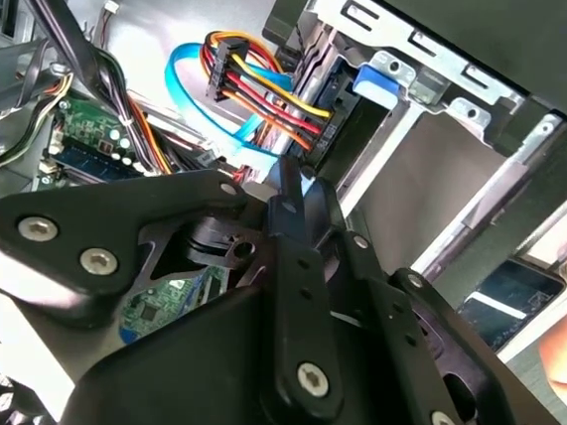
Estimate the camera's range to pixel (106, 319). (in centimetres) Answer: 7 cm
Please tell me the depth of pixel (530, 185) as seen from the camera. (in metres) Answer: 0.15 m
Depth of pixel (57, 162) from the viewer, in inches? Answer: 12 in
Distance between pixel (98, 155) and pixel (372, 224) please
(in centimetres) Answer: 22 cm
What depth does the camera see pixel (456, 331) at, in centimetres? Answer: 10 cm
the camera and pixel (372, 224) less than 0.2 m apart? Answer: no
